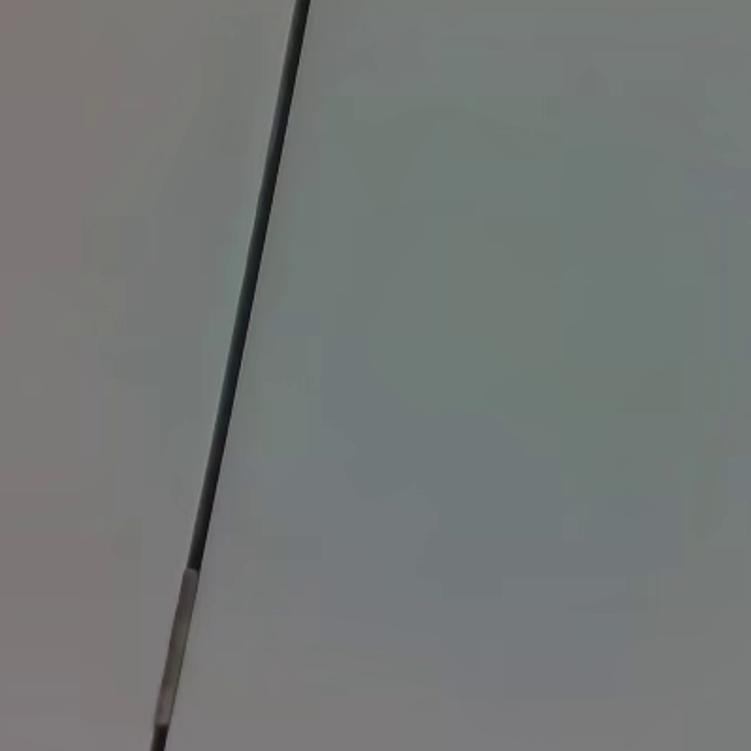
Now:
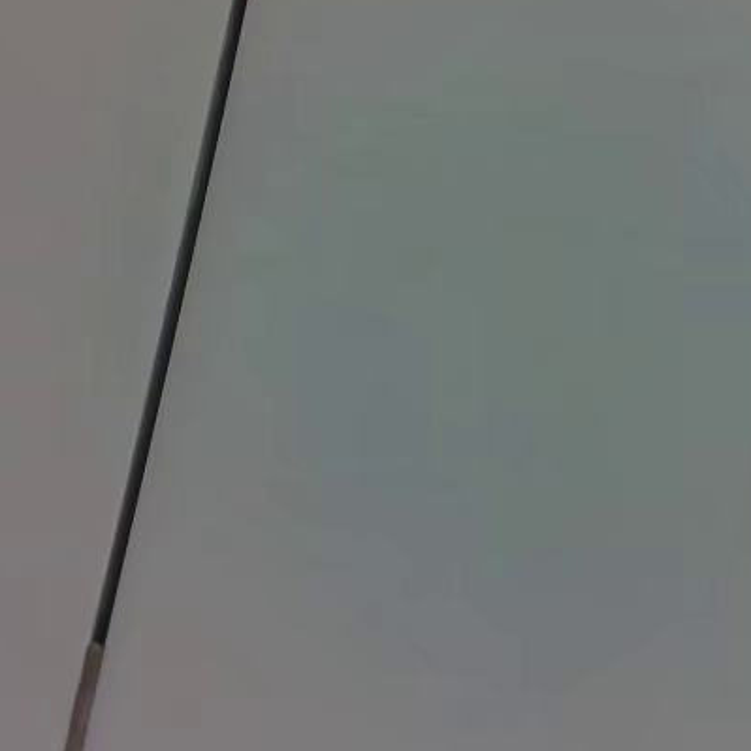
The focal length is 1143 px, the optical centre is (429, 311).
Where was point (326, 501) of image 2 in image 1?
[406, 433]
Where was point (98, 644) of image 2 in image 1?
[194, 570]
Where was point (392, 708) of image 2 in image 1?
[474, 628]
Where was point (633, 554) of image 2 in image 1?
[705, 480]
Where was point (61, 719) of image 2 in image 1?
[161, 640]
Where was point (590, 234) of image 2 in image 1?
[658, 171]
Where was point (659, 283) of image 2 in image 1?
[728, 217]
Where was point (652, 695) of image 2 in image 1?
[725, 615]
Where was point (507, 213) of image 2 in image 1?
[576, 152]
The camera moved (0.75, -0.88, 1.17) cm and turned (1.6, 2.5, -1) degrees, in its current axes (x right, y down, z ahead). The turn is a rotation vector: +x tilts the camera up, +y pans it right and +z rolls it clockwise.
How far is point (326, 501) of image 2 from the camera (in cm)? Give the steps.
Same point in image 1: (406, 433)
Lens distortion: small
Corrected for the turn = (406, 433) rotated by (-1.6, -2.5, 1) degrees = (353, 465)
Parallax in y = 465 - 501 = -36 px
Pixels from centre = 465 - 311 = 154 px
Depth = (focal length * move down - pixels from centre * move ahead) / parallax = (1143 * (-0.88) - 154 * 1.17) / (-36) = (-1005.84 - 180.18) / (-36) = -1186.02 / (-36) = 32.9 cm
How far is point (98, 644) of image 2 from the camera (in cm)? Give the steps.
Same point in image 1: (194, 570)
Lens distortion: small
Corrected for the turn = (194, 570) rotated by (-1.6, -2.5, 1) degrees = (135, 602)
Parallax in y = 602 - 644 = -42 px
Pixels from centre = 602 - 311 = 291 px
Depth = (focal length * move down - pixels from centre * move ahead) / parallax = (1143 * (-0.88) - 291 * 1.17) / (-42) = (-1005.84 - 340.47) / (-42) = -1346.31 / (-42) = 32.1 cm
